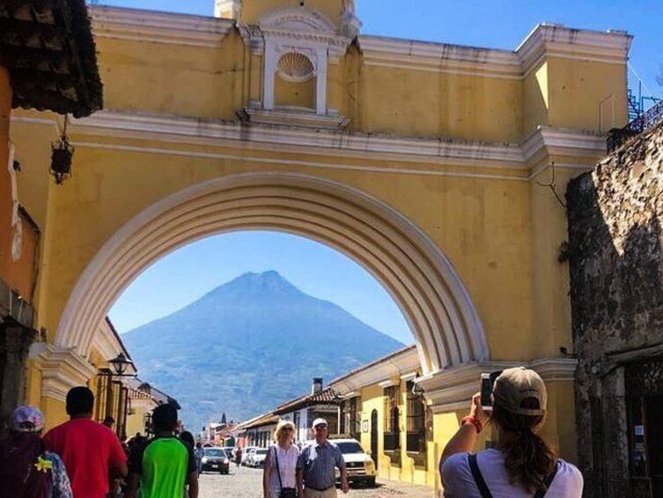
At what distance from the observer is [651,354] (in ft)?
33.5

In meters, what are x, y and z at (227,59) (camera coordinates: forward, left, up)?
(12.53, 1.42, 2.59)

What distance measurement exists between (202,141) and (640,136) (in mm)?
5534

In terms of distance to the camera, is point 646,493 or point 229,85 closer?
point 646,493

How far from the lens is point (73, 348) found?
11391 mm

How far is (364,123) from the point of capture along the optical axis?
12.7 meters

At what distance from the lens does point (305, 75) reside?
12.7 metres

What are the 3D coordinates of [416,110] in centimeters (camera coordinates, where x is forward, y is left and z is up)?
(1292, -120, 195)

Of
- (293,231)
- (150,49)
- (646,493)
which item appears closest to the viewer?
(646,493)

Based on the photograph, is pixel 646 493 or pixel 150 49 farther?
pixel 150 49

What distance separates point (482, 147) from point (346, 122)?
6.49 ft

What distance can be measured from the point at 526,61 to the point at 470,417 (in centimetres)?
1085

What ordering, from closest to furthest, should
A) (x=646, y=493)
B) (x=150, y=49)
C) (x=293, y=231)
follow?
1. (x=646, y=493)
2. (x=150, y=49)
3. (x=293, y=231)

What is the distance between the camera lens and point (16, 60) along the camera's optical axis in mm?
7535

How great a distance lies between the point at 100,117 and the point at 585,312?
679cm

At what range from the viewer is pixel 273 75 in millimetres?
12490

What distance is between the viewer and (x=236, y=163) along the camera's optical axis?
40.1 feet

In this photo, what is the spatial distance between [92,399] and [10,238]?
3.53m

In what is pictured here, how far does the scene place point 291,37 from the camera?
1252 cm

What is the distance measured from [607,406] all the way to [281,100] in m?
5.86

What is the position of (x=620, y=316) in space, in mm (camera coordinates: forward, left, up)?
(10983, -3477, -816)

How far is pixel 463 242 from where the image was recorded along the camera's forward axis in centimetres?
1274
